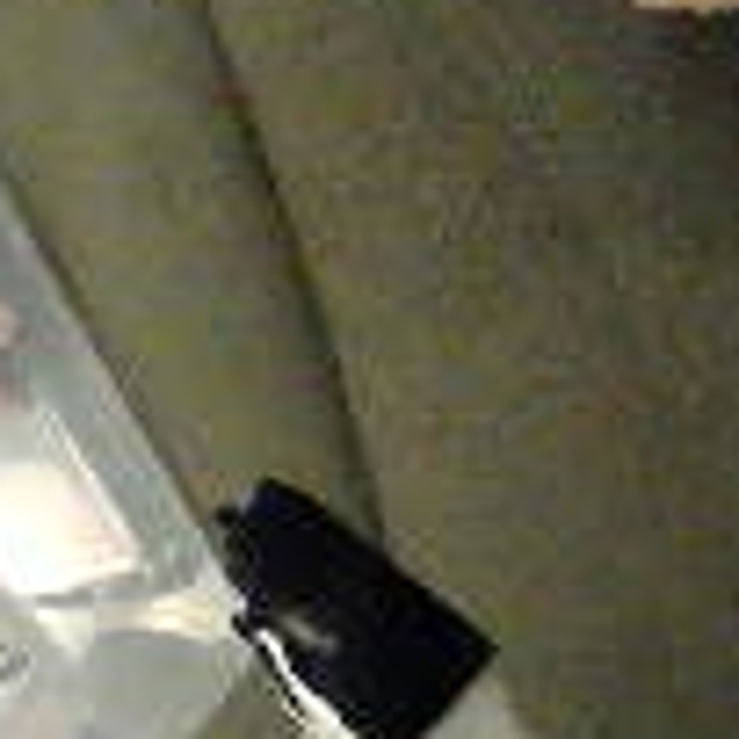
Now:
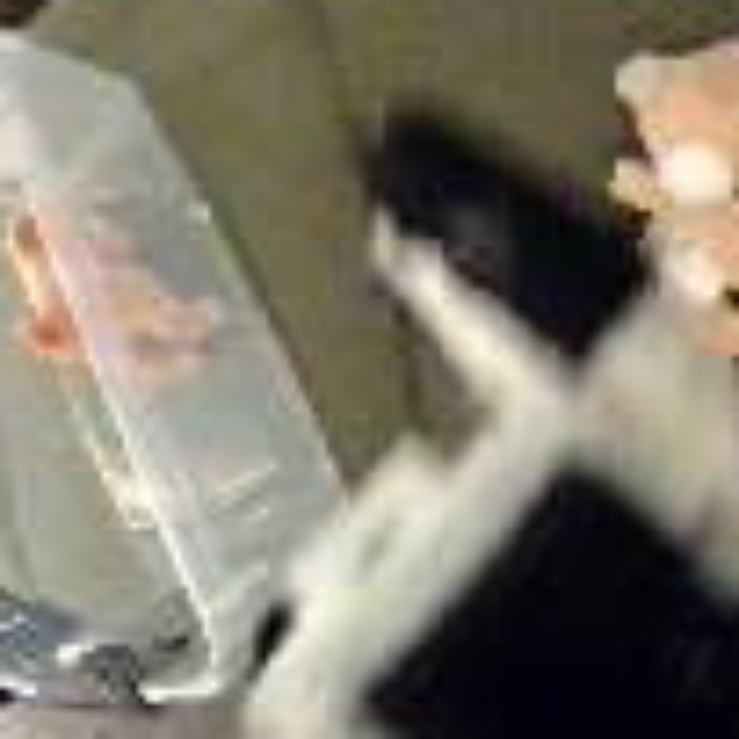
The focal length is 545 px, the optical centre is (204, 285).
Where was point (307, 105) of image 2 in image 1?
out of view
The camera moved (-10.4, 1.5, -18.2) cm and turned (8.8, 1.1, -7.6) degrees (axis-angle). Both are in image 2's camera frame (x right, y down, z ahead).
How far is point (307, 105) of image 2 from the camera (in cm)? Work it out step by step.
Same point in image 1: out of view, so can't triangulate
Depth ~ 37.9 cm
